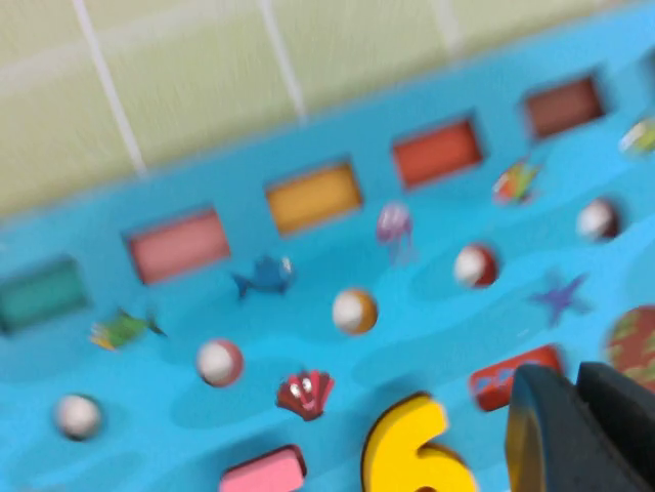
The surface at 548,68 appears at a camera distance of 18.3 centimetres.
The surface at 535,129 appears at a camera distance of 18.5 centimetres.
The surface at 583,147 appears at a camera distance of 18.2 centimetres.
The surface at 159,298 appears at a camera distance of 16.8 centimetres.
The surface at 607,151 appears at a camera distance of 18.3 centimetres.
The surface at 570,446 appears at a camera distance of 8.3 centimetres.
